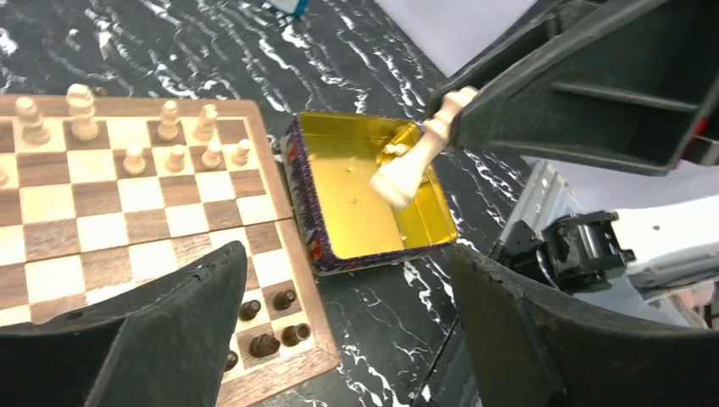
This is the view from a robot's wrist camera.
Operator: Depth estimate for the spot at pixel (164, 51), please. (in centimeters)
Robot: around 40.3 centimeters
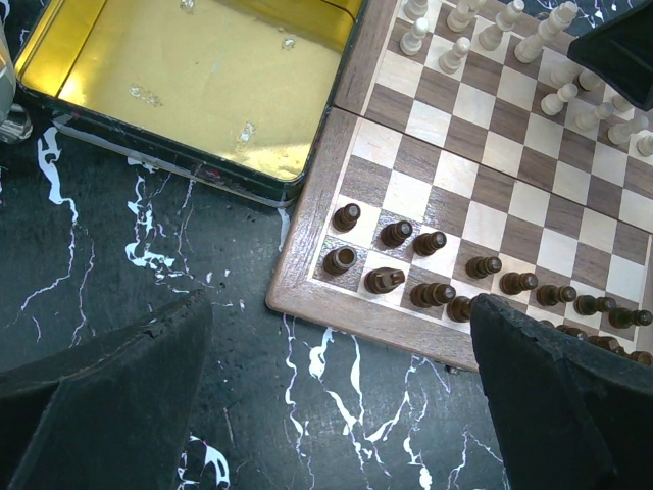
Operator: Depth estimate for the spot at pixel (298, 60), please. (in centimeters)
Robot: around 33.3 centimeters
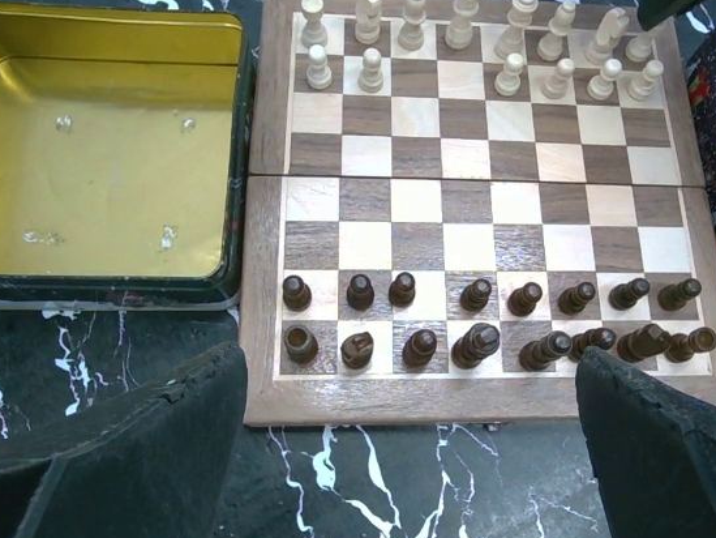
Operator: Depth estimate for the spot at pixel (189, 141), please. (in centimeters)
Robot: around 37.7 centimeters
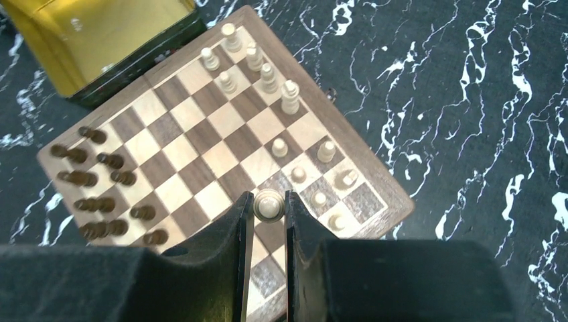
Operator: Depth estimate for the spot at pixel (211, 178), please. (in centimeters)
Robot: around 29.7 centimeters
